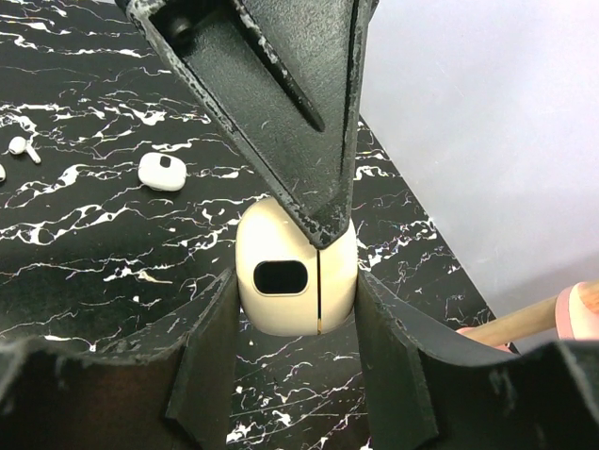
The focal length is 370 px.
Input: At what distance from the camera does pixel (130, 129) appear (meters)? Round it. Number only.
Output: 0.47
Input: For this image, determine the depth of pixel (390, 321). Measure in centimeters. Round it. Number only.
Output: 9
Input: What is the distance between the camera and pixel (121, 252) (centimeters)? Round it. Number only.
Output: 38
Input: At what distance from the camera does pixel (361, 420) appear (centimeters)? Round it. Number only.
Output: 40
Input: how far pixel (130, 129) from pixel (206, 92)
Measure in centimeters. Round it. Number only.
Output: 42
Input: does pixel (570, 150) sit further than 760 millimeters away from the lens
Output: no
